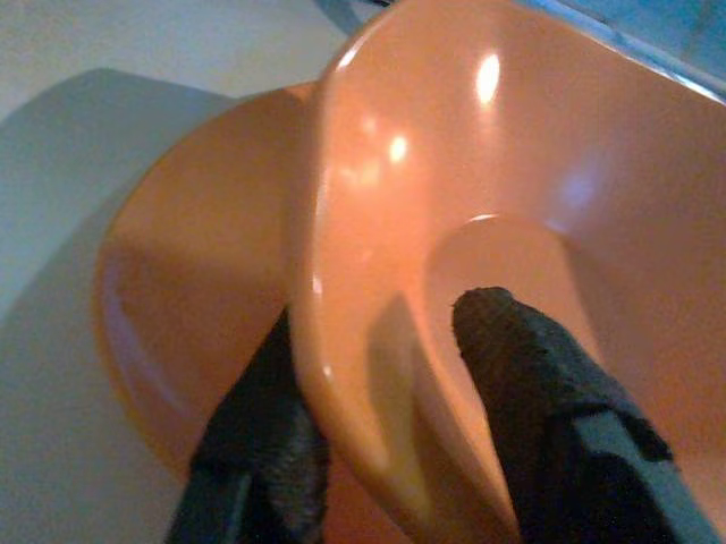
dist the spot at x=161, y=42 to the spot at x=608, y=397? In metres, please. Tell me briefly.
Just about 0.235 m.
Camera-to-spot at x=474, y=260 range? In metres, please. Tell me briefly.
Somewhere near 0.152 m.
For this image, determine the depth of the spot at x=161, y=42. In metres, please. Tell me briefly.
The depth is 0.214 m.
The spot at x=534, y=382 and the spot at x=427, y=468: distance? In metres, please. Tell me briefly.
I'd say 0.021 m.
